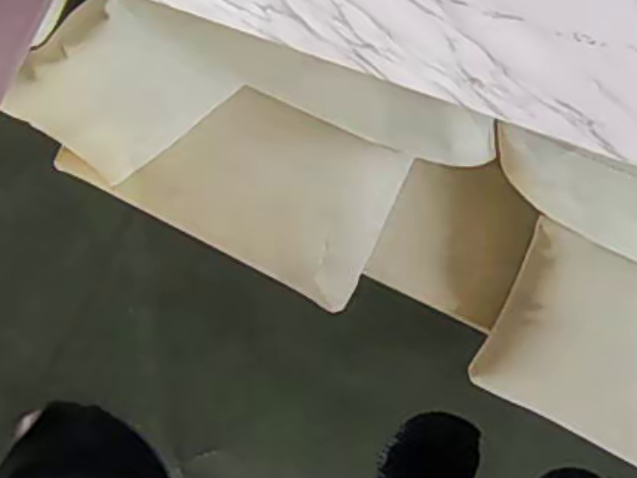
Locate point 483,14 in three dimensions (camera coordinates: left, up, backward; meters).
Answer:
(-0.077, 0.103, -0.379)

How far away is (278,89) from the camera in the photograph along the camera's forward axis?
75.8 centimetres

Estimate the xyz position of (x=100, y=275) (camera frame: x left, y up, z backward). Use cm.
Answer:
(19.3, -3.6, -79.3)

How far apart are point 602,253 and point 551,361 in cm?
9.4

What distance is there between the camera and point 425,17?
42.0 centimetres

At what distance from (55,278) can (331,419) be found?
307 millimetres

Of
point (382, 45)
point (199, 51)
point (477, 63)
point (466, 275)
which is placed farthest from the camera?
point (199, 51)

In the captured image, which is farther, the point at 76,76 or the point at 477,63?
the point at 76,76

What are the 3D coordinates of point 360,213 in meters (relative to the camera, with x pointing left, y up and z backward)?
(-0.039, 0.021, -0.707)

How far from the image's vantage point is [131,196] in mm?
799

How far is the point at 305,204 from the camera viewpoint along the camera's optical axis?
0.729m

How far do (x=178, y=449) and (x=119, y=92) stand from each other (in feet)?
1.108

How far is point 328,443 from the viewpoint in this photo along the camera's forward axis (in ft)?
2.173

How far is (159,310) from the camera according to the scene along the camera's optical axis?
2.483 ft

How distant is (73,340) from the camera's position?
2.573 feet

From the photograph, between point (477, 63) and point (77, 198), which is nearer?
point (477, 63)

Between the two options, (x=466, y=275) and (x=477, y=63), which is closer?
(x=477, y=63)

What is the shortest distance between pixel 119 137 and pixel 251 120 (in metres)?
0.129

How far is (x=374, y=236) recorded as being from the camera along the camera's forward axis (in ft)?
2.281

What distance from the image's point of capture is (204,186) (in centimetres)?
77.3

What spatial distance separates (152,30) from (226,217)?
200 mm

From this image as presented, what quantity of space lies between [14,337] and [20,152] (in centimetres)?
18.2

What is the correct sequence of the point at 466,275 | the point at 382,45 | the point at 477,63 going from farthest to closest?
1. the point at 466,275
2. the point at 382,45
3. the point at 477,63
